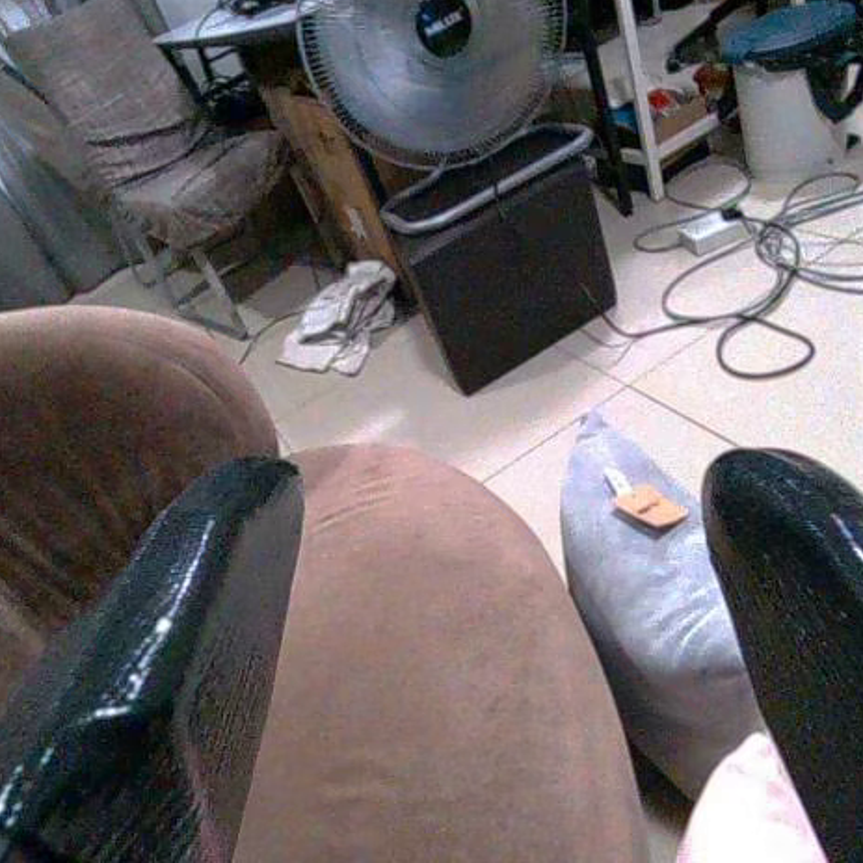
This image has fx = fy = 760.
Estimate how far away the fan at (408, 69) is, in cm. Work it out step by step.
Actual size ≈ 43.2 cm
Edges: (307, 69), (557, 69)
Apparent size = 557 − 307 = 250 px
Distance from the camera = focal length × actual size ÷ apparent size = 760 × 43.2 ÷ 250 = 131.3 cm
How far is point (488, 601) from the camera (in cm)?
58.7
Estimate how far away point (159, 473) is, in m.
0.756
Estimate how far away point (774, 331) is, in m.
1.298
